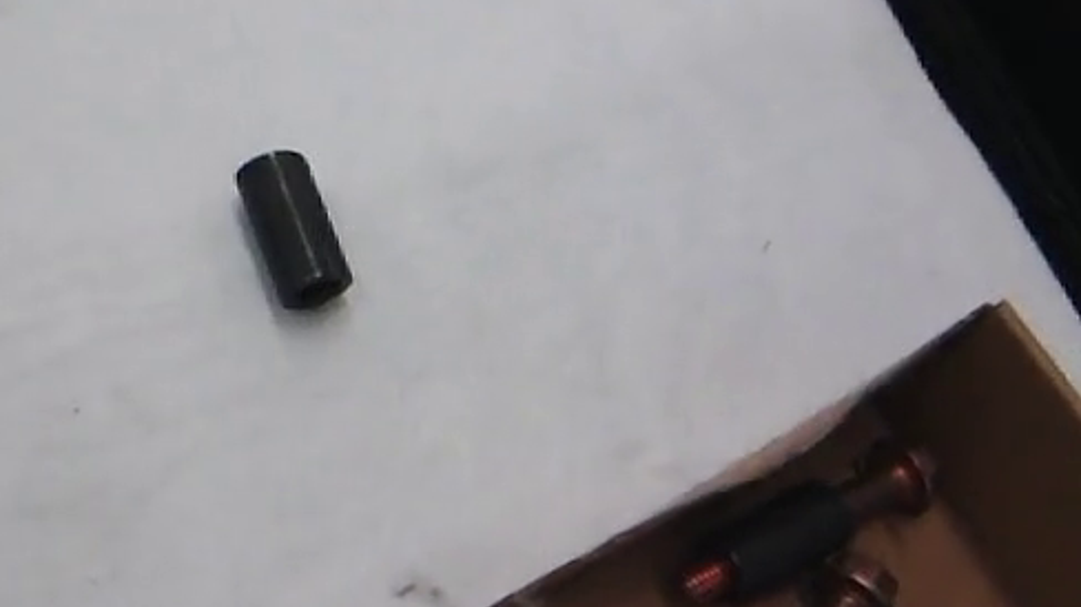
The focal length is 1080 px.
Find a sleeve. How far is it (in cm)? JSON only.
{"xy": [295, 227], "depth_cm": 22.3}
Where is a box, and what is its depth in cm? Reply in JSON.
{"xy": [1077, 466], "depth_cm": 22.7}
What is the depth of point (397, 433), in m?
0.23
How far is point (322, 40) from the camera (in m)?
0.26
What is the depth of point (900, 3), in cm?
30.3
